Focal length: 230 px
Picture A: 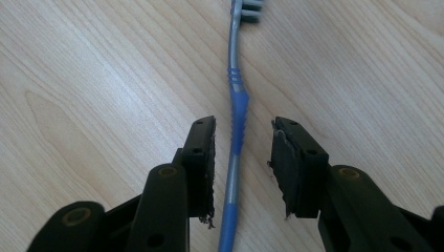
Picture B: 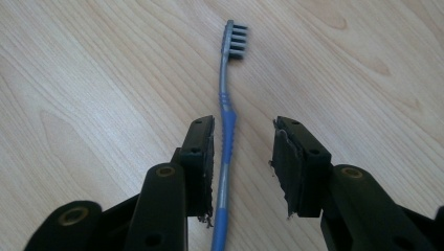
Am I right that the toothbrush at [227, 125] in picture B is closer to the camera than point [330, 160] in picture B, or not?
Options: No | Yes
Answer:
No
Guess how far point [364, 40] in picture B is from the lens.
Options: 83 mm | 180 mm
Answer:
180 mm
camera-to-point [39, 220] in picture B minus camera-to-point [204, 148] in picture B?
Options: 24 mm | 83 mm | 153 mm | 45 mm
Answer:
83 mm
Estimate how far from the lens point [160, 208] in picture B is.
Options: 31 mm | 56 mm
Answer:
56 mm
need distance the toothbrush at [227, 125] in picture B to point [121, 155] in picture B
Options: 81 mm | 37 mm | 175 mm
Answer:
81 mm
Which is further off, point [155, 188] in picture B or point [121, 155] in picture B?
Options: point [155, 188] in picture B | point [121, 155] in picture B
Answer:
point [121, 155] in picture B
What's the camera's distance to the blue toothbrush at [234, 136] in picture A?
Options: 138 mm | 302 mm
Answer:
138 mm
